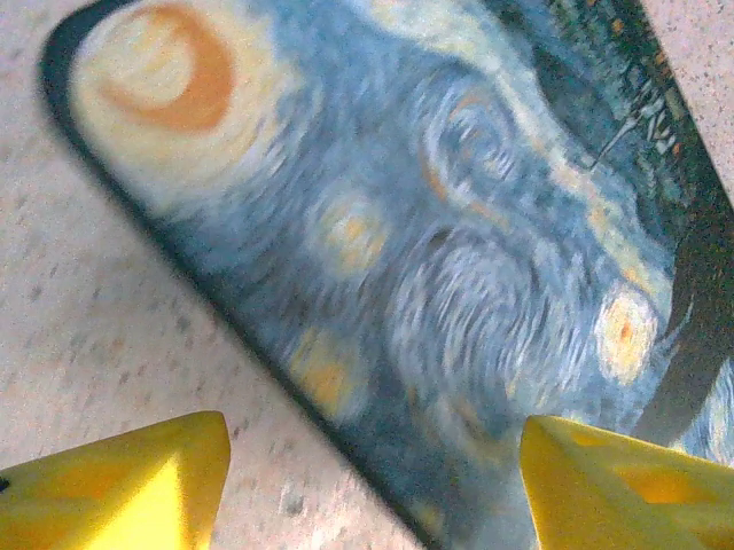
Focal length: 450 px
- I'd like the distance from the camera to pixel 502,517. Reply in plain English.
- The camera is 9.4 centimeters from pixel 502,517.
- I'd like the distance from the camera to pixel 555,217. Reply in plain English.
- The camera is 9.9 centimeters from pixel 555,217.
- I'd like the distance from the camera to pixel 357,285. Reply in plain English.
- The camera is 8.0 centimeters from pixel 357,285.
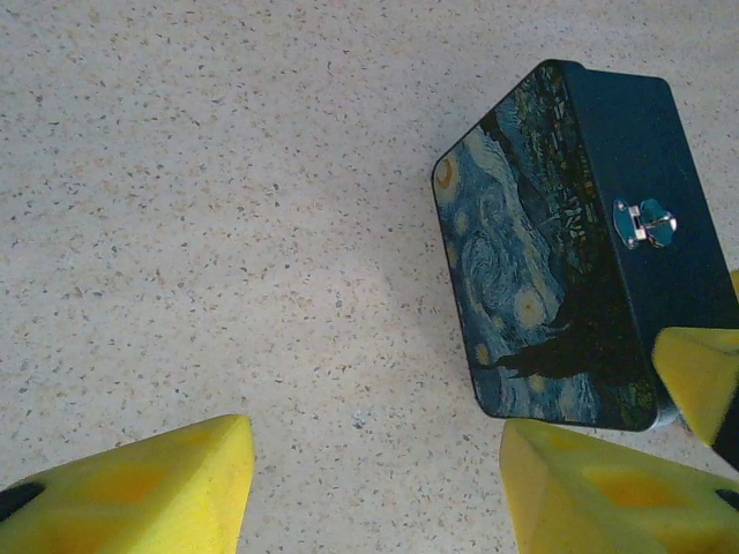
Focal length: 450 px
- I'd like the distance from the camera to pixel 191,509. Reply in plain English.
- The camera is 6.5 centimeters from pixel 191,509.
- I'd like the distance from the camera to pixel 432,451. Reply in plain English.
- The camera is 27.8 centimeters from pixel 432,451.
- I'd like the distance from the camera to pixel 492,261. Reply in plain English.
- The camera is 26.4 centimeters from pixel 492,261.
